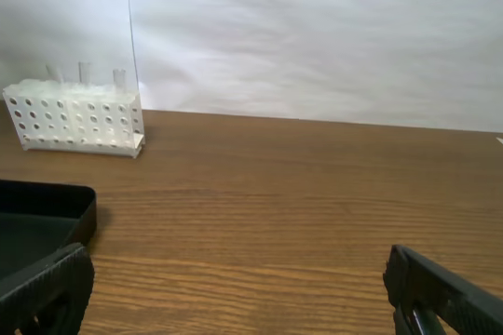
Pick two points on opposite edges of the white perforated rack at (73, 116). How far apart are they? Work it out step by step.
Real span ≈ 18.5 cm
Opposite edges: (6, 103), (140, 112)
Span in the image = √((140 - 6)² + (112 - 103)²) = 134 px
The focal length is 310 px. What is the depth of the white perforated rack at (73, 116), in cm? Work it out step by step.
Depth = focal length × real span / span in the image = 310 × 18.5 / 134 = 42.8 cm
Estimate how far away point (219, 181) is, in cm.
42.7
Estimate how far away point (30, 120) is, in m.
0.438
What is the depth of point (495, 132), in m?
0.635
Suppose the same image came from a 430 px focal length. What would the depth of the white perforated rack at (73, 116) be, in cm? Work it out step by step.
Depth = focal length × real span / span in the image = 430 × 18.5 / 134 = 59.4 cm
